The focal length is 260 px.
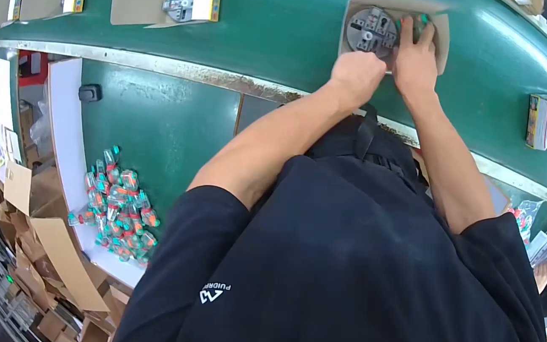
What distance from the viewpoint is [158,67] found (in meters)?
0.565

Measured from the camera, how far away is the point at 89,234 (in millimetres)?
871

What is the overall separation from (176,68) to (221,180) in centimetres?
41.3

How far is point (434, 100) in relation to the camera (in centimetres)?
35.1

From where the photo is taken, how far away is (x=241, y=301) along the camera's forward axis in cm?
16.2

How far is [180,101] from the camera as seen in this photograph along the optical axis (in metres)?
0.599

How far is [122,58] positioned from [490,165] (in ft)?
3.396

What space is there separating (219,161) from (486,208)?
0.349 meters

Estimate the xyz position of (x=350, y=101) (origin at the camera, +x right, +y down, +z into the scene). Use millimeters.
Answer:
(112, -102, 359)

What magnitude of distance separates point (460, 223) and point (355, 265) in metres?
0.204

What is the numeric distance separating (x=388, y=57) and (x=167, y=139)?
1.917ft

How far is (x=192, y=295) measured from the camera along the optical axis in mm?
171

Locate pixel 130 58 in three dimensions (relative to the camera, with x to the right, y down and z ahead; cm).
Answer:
(-39.4, -29.0, 57.1)

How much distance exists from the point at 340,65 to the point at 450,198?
26.9 cm

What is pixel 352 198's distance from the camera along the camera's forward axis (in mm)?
248

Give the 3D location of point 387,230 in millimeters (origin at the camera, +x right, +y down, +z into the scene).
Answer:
(100, 54, 210)

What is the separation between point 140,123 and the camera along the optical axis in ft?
2.144

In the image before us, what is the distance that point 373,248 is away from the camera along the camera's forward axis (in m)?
0.193
